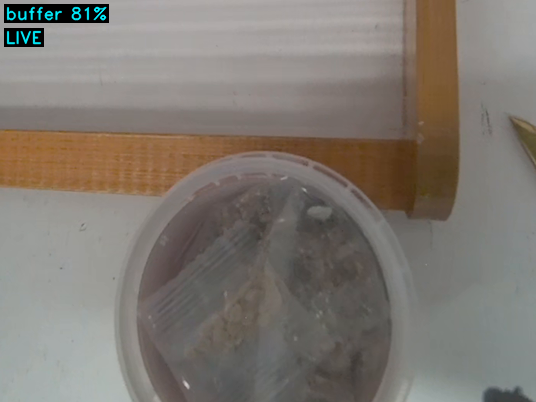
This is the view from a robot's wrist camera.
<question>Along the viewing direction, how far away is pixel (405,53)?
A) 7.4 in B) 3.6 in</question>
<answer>A)</answer>
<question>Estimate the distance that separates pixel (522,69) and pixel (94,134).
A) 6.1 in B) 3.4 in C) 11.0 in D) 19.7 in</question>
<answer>A)</answer>
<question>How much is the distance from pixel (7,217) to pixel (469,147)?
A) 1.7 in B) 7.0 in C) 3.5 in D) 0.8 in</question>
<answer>B)</answer>
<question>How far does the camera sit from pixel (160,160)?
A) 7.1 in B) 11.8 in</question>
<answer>A)</answer>
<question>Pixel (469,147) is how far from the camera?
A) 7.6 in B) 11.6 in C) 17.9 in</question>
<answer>A)</answer>
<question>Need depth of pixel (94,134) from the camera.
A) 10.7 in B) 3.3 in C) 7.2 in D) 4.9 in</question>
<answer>C)</answer>
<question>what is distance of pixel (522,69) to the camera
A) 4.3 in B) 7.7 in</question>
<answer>B)</answer>
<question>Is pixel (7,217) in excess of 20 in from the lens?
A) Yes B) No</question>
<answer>B)</answer>
